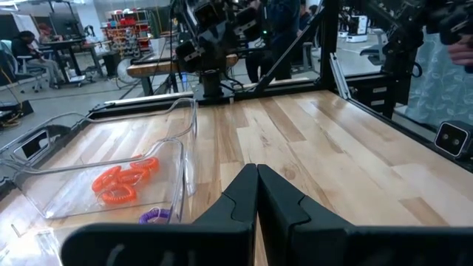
Query: The purple spring keychain at [158, 213], the orange spring keychain at [106, 178]: which is nearer to the fingertips?
Result: the purple spring keychain
